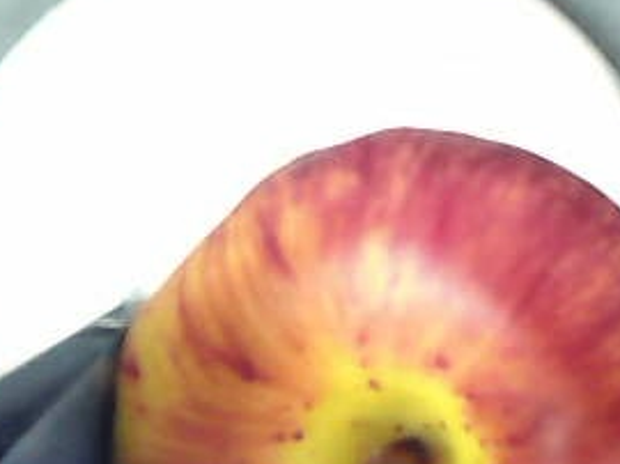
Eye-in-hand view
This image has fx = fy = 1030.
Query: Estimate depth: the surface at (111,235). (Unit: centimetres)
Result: Roughly 30.1 centimetres.
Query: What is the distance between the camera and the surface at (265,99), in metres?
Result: Maybe 0.298 metres.
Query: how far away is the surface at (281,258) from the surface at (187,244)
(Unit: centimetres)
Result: Roughly 20.1 centimetres.
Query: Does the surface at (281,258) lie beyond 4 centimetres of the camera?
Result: yep
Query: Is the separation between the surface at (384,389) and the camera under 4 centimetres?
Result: nope
